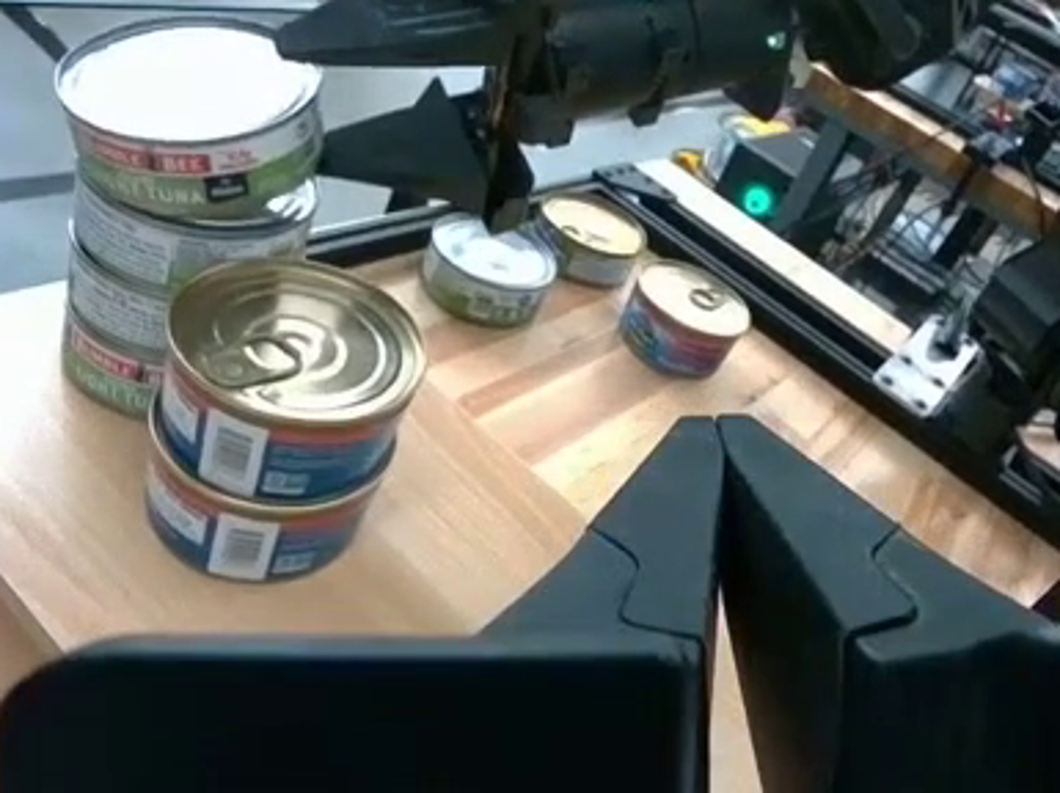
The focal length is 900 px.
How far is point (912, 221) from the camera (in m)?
2.98
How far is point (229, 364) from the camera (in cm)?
28.3
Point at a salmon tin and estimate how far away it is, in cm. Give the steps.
Pixel: (246, 541)
Opposite edges: (146, 494), (361, 522)
Span in the image = sqrt((361 - 146)^2 + (522 - 494)^2) = 217 px
True span: about 7.3 cm
Distance = focal length * true span / span in the image = 900 * 7.3 / 217 = 30.3 cm
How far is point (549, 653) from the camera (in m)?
0.04
